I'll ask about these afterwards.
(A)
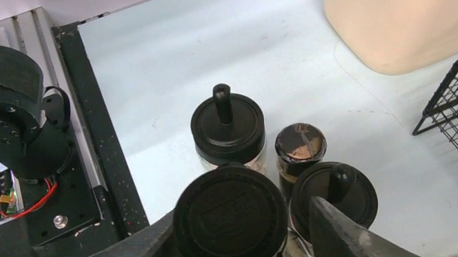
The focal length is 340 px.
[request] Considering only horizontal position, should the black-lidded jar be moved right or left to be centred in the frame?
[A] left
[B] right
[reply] [A] left
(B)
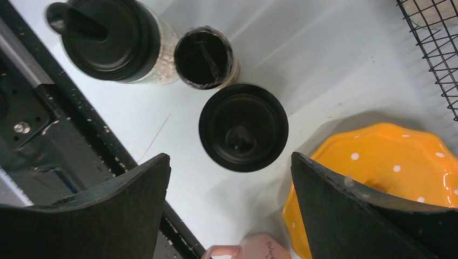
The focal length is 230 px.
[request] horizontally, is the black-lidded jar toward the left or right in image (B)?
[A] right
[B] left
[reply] [B] left
